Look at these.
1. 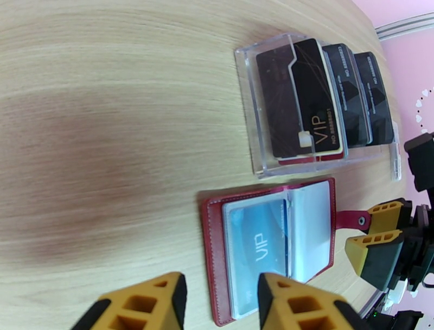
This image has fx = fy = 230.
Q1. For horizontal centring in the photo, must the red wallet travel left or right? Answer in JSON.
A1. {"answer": "left"}

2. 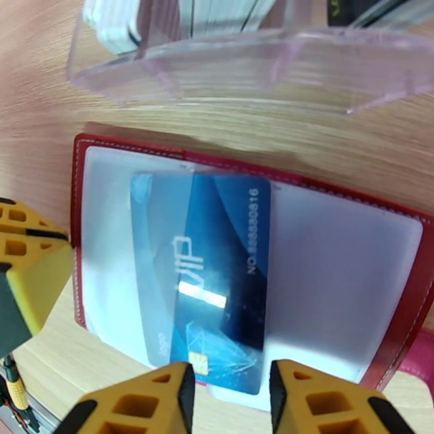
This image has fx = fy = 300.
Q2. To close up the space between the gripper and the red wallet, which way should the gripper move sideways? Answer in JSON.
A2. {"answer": "right"}

